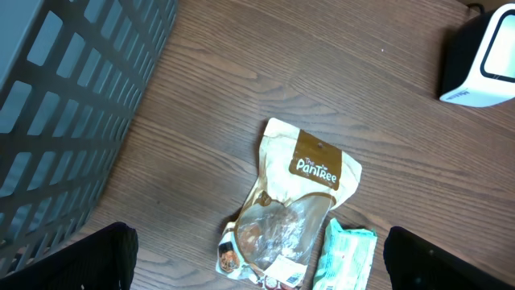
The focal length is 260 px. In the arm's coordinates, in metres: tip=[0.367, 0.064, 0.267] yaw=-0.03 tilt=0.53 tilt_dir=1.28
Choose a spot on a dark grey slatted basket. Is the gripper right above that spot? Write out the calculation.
Dark grey slatted basket: pixel (81, 49)
Where the gripper would land: (228, 179)
Offset right in the picture ≈ -0.103 m
Offset up in the picture ≈ 0.097 m
Picture right, in the arm's axes = (cos(yaw), sin(yaw)) = (cos(-0.03), sin(-0.03)) = (1.000, -0.030)
Picture up, in the arm's axes = (-sin(yaw), cos(yaw)) = (0.030, 1.000)
Move = offset right × picture right + offset up × picture up = -0.103 × (1.000, -0.030) + 0.097 × (0.030, 1.000) = (-0.100, 0.100) m
Target = tip + move = (0.367, 0.064) + (-0.100, 0.100) = (0.267, 0.164) m
Distance to move = √((-0.100)² + 0.100²) = 0.141 m
Lined up (within 0.02 m)? 0.141 ≥ 0.02, so no
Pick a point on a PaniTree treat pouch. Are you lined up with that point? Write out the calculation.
PaniTree treat pouch: pixel (308, 178)
Where the gripper would land: (228, 179)
Offset right in the picture ≈ 0.099 m
Offset up in the picture ≈ 0.006 m
Picture right, in the arm's axes = (cos(yaw), sin(yaw)) = (cos(-0.03), sin(-0.03)) = (1.000, -0.030)
Picture up, in the arm's axes = (-sin(yaw), cos(yaw)) = (0.030, 1.000)
Move = offset right × picture right + offset up × picture up = 0.099 × (1.000, -0.030) + 0.006 × (0.030, 1.000) = (0.099, 0.003) m
Target = tip + move = (0.367, 0.064) + (0.099, 0.003) = (0.466, 0.067) m
Distance to move = √(0.099² + 0.003²) = 0.099 m
Lined up (within 0.02 m)? 0.099 ≥ 0.02, so no
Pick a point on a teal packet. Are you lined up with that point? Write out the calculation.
Teal packet: pixel (344, 268)
Where the gripper would land: (228, 179)
Offset right in the picture ≈ 0.159 m
Offset up in the picture ≈ -0.119 m
Picture right, in the arm's axes = (cos(yaw), sin(yaw)) = (cos(-0.03), sin(-0.03)) = (1.000, -0.030)
Picture up, in the arm's axes = (-sin(yaw), cos(yaw)) = (0.030, 1.000)
Move = offset right × picture right + offset up × picture up = 0.159 × (1.000, -0.030) + (-0.119) × (0.030, 1.000) = (0.155, -0.124) m
Target = tip + move = (0.367, 0.064) + (0.155, -0.124) = (0.522, -0.060) m
Distance to move = √(0.155² + (-0.124)²) = 0.198 m
Lined up (within 0.02 m)? 0.198 ≥ 0.02, so no
